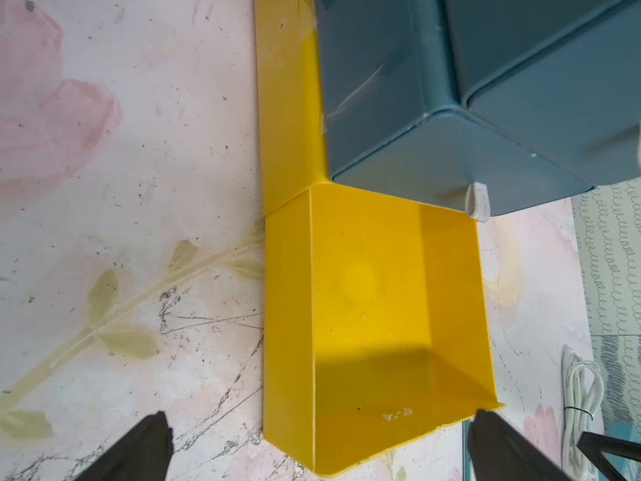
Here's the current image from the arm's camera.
fingertip distance (the yellow lowest drawer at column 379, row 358) = 188 mm.
